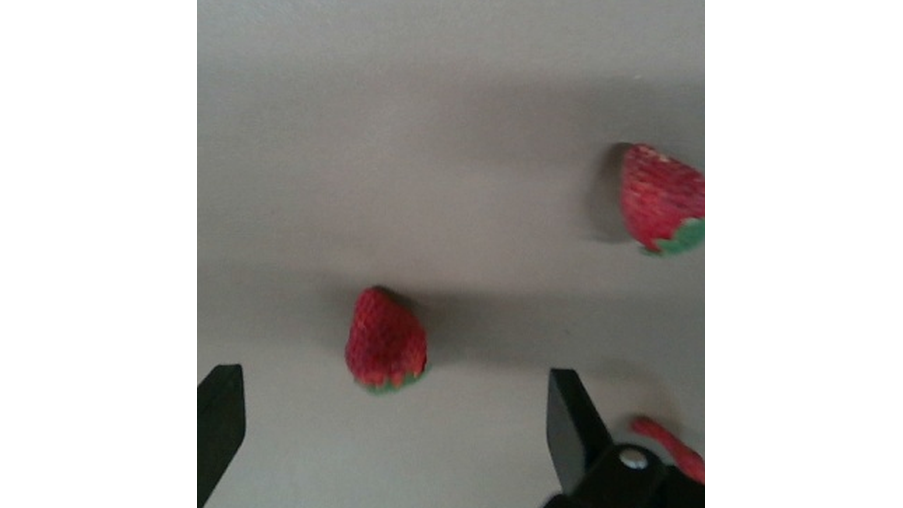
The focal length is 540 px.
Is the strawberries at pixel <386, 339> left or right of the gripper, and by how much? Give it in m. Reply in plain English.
Probably 0.008 m left.
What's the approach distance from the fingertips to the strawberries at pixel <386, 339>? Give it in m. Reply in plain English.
Around 0.038 m to go.
